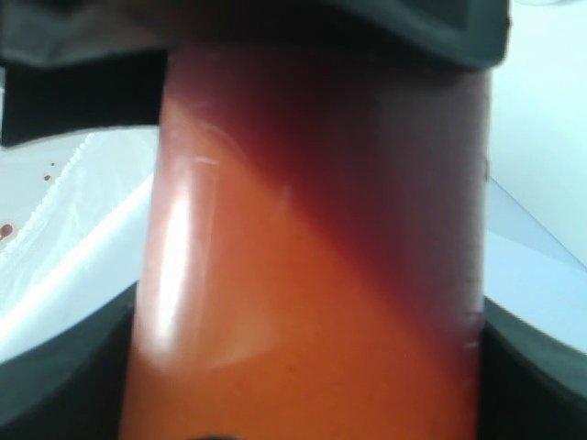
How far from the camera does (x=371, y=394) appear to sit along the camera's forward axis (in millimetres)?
78

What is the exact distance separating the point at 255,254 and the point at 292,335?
0.015 metres

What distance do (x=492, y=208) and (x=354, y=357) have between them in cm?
40.7

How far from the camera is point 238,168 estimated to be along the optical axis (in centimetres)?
7.8

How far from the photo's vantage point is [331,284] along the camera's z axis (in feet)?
0.252

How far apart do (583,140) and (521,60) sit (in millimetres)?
84

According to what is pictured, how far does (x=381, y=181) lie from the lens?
0.079 m

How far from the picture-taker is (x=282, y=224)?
0.252ft

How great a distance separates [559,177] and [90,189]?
1.366 ft

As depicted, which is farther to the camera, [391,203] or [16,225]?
[16,225]

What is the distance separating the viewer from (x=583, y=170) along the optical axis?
388mm

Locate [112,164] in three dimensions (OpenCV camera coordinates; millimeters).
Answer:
(-153, -30, 387)

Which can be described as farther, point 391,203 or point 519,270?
point 519,270

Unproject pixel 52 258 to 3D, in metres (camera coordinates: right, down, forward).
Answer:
(-0.193, 0.048, 0.368)

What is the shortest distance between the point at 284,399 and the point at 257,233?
28mm

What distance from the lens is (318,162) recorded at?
0.250 feet

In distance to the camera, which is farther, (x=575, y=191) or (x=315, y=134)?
(x=575, y=191)

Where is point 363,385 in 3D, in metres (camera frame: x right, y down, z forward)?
(0.012, 0.032, 0.077)

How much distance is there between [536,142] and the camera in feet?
1.327

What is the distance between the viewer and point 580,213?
0.436 meters
